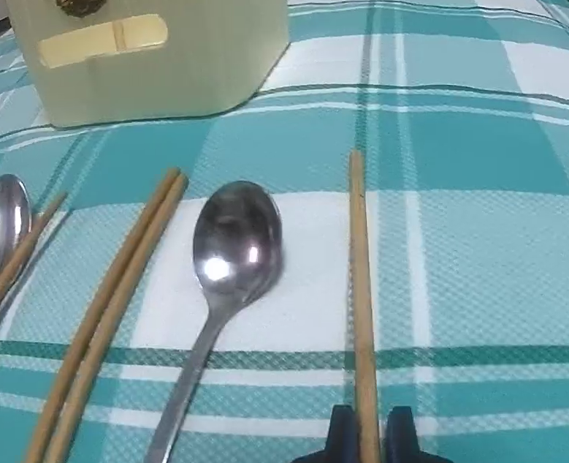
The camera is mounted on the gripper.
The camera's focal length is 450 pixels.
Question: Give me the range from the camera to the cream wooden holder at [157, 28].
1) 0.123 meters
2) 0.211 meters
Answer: 2) 0.211 meters

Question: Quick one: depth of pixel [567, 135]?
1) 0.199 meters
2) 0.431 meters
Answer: 1) 0.199 meters

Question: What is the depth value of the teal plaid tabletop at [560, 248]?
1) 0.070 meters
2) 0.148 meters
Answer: 2) 0.148 meters

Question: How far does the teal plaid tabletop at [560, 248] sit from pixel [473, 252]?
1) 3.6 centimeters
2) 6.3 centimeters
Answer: 1) 3.6 centimeters

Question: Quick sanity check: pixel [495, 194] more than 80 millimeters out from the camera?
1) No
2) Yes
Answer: 2) Yes

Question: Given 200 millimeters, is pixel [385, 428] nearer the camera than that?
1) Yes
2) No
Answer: 1) Yes

